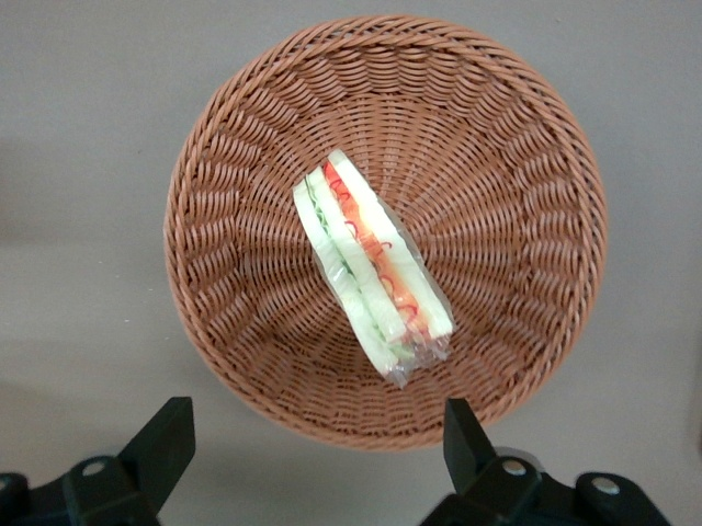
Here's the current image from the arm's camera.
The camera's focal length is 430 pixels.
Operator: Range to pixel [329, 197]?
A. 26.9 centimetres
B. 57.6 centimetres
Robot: A
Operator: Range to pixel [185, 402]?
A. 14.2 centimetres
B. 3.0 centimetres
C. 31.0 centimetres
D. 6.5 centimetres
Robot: A
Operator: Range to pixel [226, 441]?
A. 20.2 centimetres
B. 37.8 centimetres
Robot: B
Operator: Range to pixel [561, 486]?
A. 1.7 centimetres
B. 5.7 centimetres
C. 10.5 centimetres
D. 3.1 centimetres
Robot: C
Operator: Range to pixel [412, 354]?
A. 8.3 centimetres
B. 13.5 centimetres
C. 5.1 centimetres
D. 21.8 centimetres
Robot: D
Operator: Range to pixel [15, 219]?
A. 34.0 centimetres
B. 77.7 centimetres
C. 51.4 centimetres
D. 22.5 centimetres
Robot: A
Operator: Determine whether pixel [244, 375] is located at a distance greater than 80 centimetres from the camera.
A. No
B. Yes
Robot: A
